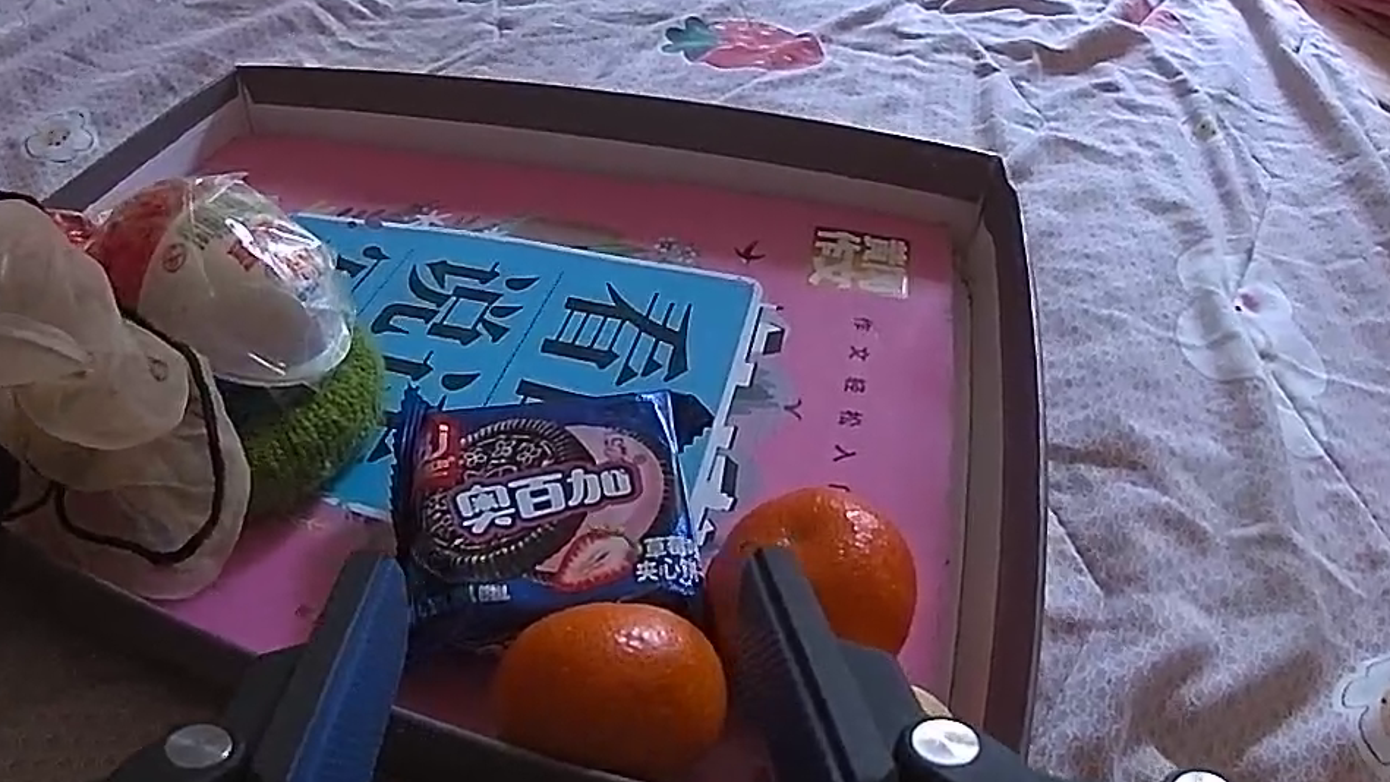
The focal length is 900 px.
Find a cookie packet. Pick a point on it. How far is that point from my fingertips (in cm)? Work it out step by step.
Where the fingertips would meet: pixel (585, 589), depth ≈ 12.9 cm
Cookie packet: pixel (526, 508), depth ≈ 17.0 cm
Forward = object depth − fingertip depth = 17.0 − 12.9 = 4.1 cm
Right of the fingertips ≈ -1.1 cm
Down from the fingertips ≈ -0.5 cm
Straight-line distance = √(forward² + right² + down²) = √(4.1² + (-1.1)² + (-0.5)²) = 4.3 cm
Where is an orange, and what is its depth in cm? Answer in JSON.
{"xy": [607, 687], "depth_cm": 13.3}
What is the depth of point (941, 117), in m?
0.359
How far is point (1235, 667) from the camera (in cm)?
15.5
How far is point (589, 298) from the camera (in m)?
0.263
